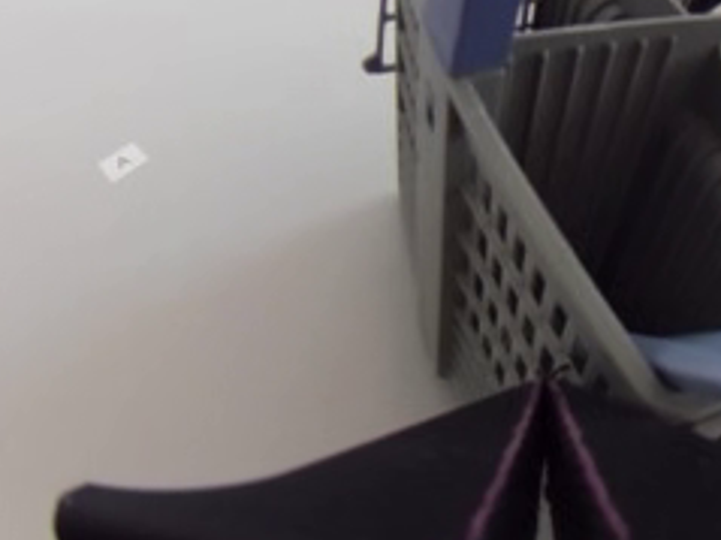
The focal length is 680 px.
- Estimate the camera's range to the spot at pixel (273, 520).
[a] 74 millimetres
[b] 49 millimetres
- [b] 49 millimetres
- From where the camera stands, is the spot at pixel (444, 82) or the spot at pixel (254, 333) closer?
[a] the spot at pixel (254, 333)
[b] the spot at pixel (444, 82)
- [b] the spot at pixel (444, 82)
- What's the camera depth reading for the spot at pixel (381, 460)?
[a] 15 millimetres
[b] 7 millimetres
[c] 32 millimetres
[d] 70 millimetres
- [d] 70 millimetres
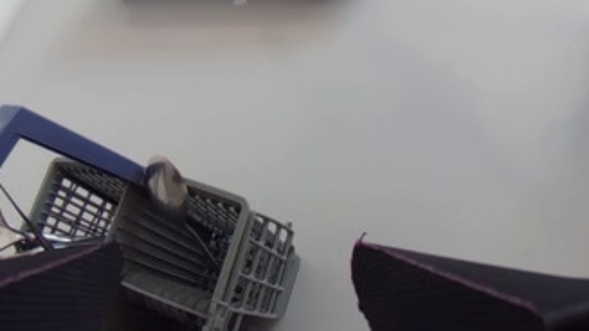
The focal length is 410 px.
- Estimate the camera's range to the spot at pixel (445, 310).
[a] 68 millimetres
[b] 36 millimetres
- [a] 68 millimetres
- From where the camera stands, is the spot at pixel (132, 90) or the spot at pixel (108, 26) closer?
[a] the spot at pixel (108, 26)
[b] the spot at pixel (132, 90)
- [b] the spot at pixel (132, 90)
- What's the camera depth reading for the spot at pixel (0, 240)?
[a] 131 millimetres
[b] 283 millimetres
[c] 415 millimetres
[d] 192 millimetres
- [d] 192 millimetres
